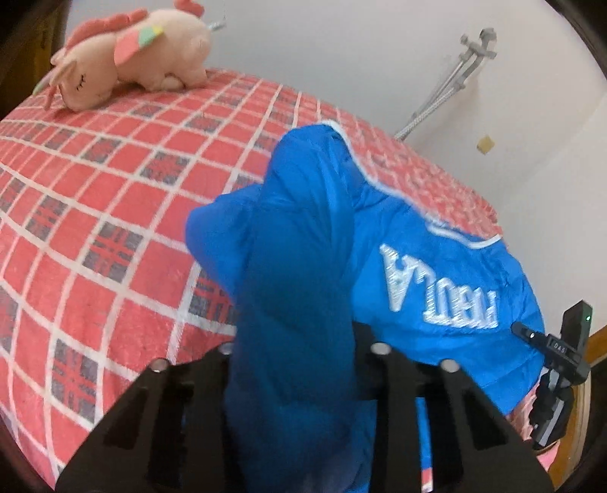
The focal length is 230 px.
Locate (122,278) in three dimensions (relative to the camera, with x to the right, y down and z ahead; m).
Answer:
(-0.128, 0.021, 0.126)

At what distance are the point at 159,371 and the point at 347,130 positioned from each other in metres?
0.474

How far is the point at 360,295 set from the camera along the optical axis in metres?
0.157

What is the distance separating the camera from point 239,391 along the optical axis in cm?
6.1

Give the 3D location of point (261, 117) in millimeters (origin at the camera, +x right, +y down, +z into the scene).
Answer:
(-66, -203, 315)

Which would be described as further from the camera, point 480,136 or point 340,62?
point 480,136

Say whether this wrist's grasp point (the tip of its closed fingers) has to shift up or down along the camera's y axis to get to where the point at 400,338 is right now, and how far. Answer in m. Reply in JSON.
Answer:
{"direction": "down", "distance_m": 0.033}

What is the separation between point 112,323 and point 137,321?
1.9 centimetres

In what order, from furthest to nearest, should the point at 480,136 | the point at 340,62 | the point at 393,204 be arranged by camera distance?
the point at 480,136 > the point at 340,62 > the point at 393,204

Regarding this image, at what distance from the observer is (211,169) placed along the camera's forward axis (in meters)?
0.215

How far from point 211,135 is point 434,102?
75.4cm

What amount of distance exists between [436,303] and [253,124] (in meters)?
0.318

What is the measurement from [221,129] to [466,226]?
510 millimetres

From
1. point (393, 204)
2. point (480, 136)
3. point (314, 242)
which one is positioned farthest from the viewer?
point (480, 136)

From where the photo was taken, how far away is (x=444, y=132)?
2.738 ft

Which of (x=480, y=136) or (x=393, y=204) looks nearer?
(x=393, y=204)

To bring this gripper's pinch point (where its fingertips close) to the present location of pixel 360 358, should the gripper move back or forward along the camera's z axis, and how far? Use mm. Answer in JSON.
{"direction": "back", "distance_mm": 51}

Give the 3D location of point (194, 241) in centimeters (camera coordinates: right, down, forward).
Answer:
(-7.2, -0.5, 13.9)

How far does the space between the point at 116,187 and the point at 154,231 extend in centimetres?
6.9

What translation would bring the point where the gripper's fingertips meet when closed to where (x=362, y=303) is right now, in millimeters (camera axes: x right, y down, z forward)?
(40, 3, 25)

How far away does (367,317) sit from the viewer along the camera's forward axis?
0.153 m

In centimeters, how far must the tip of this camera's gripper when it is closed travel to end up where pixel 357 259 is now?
5.7

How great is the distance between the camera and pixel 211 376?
65 millimetres

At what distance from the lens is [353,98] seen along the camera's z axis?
0.770 metres

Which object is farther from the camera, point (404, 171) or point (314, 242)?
point (404, 171)

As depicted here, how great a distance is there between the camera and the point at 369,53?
60.4 centimetres

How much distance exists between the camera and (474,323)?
191mm
